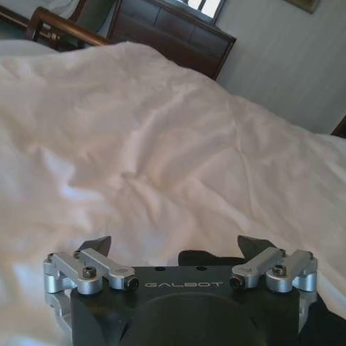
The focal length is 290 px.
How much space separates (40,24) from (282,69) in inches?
101.91

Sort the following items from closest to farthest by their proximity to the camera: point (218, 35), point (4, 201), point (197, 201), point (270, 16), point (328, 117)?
point (4, 201) → point (197, 201) → point (218, 35) → point (270, 16) → point (328, 117)

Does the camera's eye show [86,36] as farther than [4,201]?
Yes

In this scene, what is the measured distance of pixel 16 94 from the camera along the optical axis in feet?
1.21

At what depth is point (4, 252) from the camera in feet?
0.66

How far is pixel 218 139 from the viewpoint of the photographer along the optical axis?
615 millimetres

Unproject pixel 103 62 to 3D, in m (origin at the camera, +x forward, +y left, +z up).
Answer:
(0.708, 0.173, 0.277)

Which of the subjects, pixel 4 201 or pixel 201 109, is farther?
pixel 201 109

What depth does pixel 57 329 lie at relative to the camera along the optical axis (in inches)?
6.64

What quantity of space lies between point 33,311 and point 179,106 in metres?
0.60

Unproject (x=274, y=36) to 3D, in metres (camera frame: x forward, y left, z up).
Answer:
(3.011, -1.058, 1.420)

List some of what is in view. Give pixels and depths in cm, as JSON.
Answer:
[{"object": "sheet", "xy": [145, 144], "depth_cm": 44.6}]

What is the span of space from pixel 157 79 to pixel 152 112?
397mm

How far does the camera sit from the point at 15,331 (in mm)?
159

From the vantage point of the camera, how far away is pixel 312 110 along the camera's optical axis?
330.1cm

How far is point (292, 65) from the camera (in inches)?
122.80

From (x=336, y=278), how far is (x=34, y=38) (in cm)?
156.2

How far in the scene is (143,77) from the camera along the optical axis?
33.42 inches
